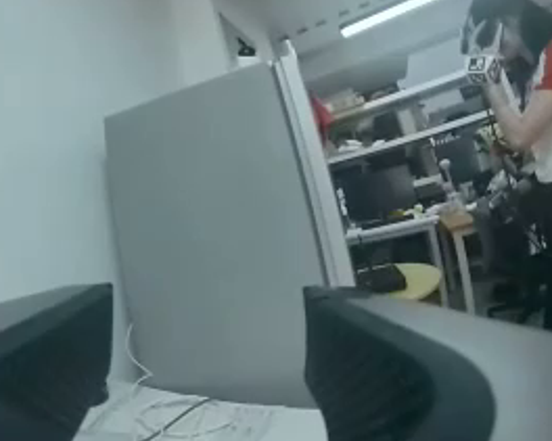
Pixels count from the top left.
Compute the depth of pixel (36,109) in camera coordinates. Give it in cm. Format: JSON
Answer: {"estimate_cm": 65.4}
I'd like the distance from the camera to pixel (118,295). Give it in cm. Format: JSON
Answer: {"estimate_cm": 87.4}
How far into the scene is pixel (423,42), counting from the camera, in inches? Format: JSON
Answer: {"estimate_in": 126.9}
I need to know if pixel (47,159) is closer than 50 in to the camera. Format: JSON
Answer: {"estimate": true}
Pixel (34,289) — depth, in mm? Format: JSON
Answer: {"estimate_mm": 634}
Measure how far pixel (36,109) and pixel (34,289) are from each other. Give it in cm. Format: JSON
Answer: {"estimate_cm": 47.6}
